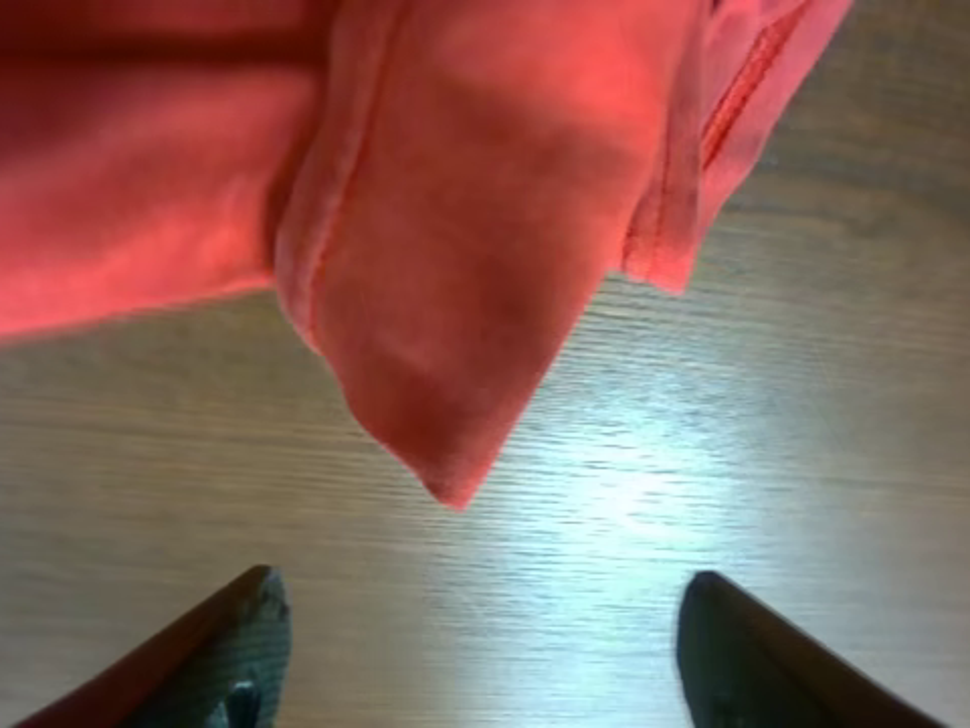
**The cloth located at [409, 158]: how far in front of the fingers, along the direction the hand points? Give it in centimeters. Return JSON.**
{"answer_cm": 5.9}

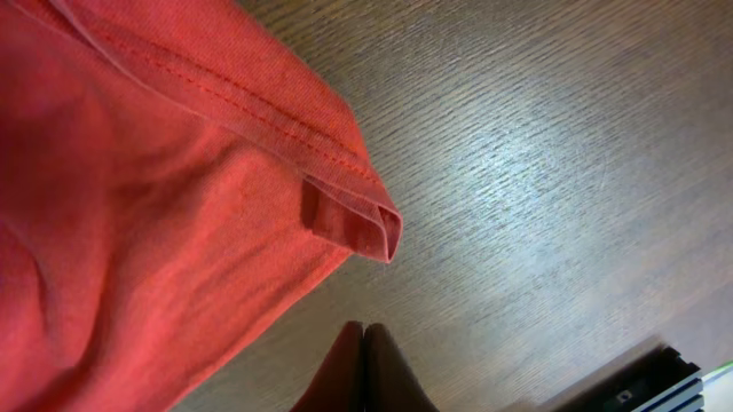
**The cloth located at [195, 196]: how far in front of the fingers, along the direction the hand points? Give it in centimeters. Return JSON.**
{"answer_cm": 5.4}

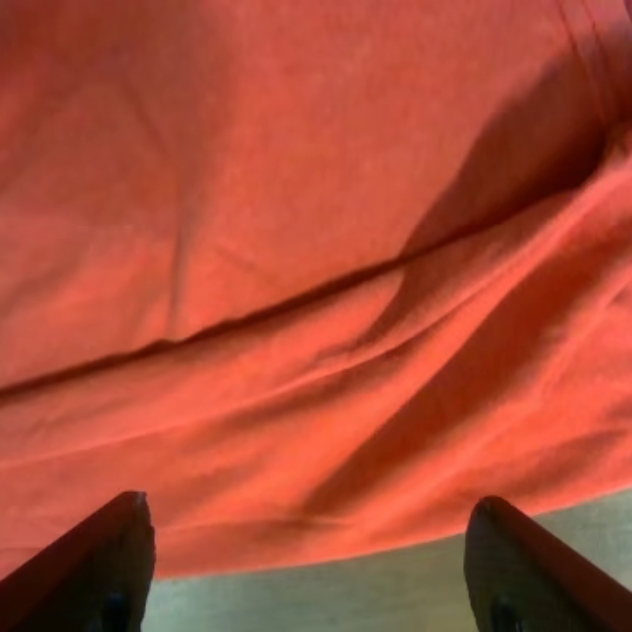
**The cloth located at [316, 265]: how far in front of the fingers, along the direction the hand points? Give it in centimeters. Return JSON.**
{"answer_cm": 13.3}

